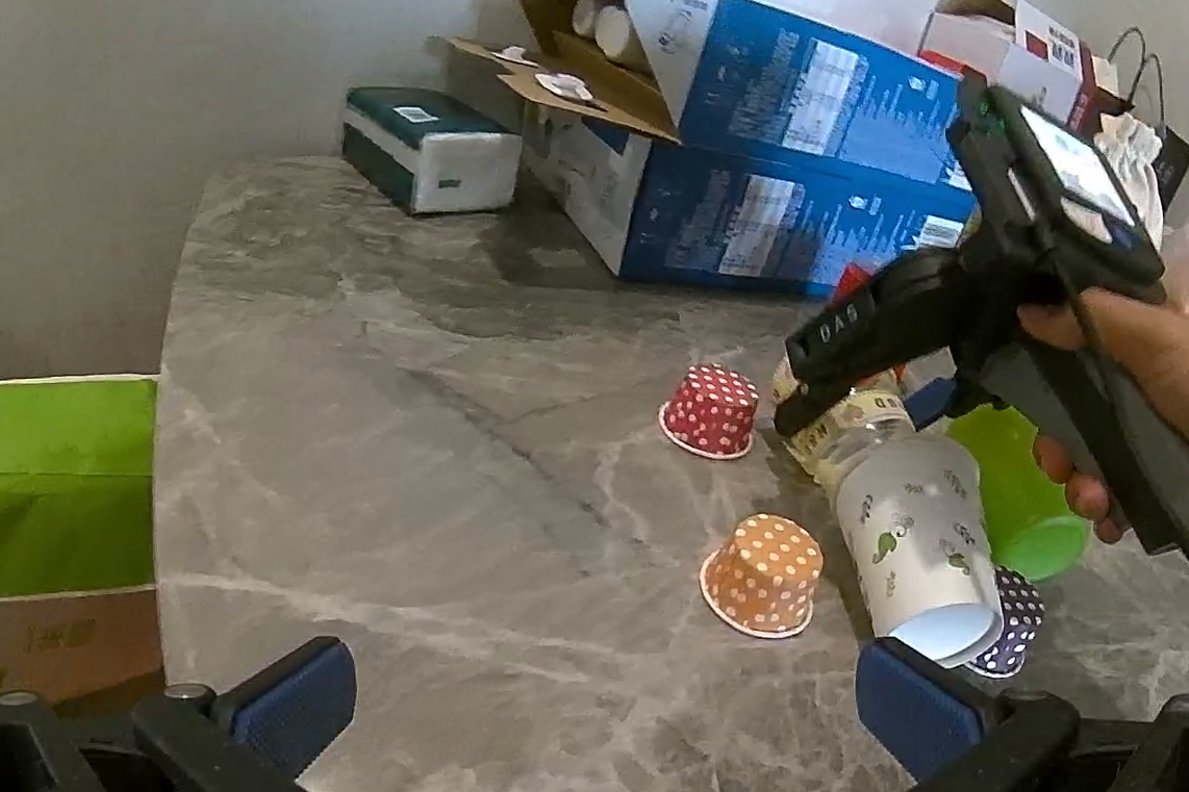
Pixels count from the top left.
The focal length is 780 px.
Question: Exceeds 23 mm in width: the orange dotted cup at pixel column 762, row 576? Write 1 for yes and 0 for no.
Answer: 1

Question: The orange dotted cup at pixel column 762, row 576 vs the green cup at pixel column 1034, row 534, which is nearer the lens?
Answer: the orange dotted cup

